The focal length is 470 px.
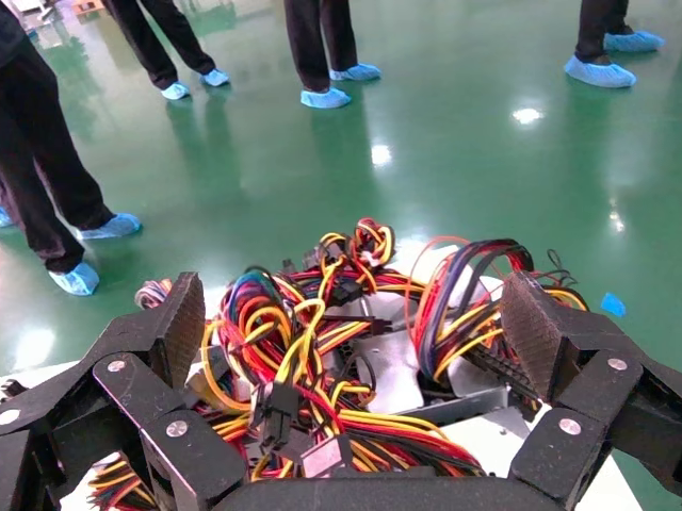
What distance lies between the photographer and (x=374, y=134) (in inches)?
85.91

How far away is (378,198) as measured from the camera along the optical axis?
71.86 inches

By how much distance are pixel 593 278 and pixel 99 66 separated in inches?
152.21

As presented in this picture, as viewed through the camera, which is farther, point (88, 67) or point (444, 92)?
point (88, 67)

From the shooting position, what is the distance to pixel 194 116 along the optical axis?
8.733ft

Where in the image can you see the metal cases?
(387, 367)

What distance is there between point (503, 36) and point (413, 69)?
607 millimetres

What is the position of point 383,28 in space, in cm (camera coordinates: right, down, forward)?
(28.5, -156.2, 321.0)

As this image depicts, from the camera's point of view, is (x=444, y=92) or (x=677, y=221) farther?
(x=444, y=92)

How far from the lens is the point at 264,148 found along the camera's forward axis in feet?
7.40

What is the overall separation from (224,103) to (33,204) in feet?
4.88

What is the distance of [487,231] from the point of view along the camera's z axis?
63.03 inches

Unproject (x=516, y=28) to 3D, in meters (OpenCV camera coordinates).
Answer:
(1.054, -1.374, 2.850)

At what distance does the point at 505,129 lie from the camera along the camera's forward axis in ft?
6.72

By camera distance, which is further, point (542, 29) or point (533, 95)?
point (542, 29)

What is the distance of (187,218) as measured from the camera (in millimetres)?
1929

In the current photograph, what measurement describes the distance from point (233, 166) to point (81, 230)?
0.72 m

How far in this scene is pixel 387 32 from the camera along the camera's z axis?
3.15 m
